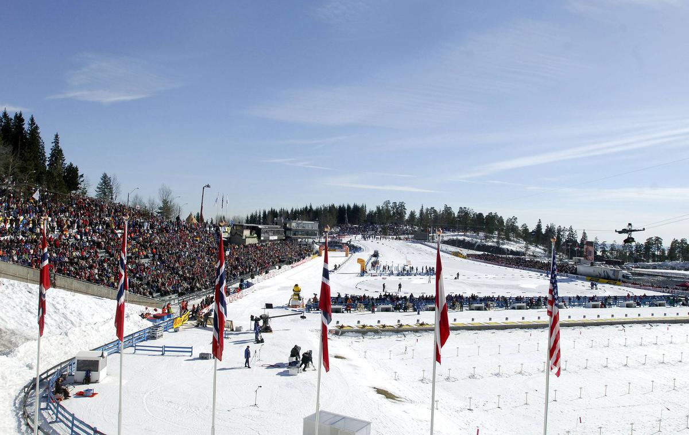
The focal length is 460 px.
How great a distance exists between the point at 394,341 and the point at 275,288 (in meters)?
19.5

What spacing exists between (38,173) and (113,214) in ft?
87.0

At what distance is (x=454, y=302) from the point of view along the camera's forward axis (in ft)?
136

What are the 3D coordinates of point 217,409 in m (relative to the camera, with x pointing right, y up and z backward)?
(-4.43, -6.69, -16.09)

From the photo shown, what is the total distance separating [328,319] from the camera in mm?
10586

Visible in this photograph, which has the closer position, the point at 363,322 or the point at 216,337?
the point at 216,337

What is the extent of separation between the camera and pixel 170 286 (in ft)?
117

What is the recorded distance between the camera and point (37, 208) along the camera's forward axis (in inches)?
1425

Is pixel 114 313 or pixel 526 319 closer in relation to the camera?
pixel 114 313

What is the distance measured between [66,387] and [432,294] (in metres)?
40.2

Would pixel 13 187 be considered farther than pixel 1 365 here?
Yes

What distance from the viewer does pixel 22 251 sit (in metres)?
28.6

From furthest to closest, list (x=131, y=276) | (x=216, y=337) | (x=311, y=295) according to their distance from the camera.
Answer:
(x=311, y=295)
(x=131, y=276)
(x=216, y=337)

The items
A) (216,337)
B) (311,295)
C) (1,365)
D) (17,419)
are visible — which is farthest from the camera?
(311,295)

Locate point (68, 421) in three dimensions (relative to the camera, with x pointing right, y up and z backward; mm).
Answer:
(-8112, -6002, -13578)

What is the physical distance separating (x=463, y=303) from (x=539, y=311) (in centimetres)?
671

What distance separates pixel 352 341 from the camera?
2941cm

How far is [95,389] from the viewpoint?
56.4 ft

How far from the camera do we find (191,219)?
7825 centimetres

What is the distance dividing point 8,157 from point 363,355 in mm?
50090

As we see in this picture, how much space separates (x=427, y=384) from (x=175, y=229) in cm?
3671

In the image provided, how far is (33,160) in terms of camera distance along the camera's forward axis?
61.1 m

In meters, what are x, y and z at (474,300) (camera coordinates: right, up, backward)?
(12.29, -7.84, -43.66)
